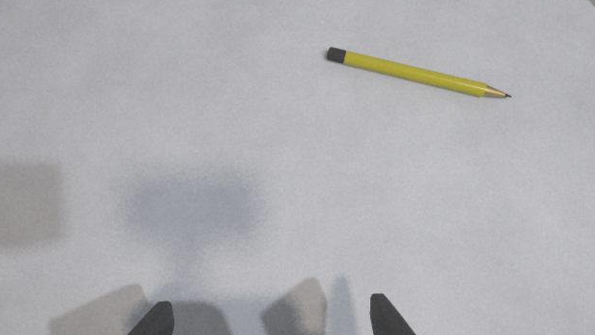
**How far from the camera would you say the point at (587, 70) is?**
28.1 centimetres

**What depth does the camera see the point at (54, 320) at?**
21.2 centimetres

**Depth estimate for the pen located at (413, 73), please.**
27.1 centimetres

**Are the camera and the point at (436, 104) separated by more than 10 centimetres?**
yep

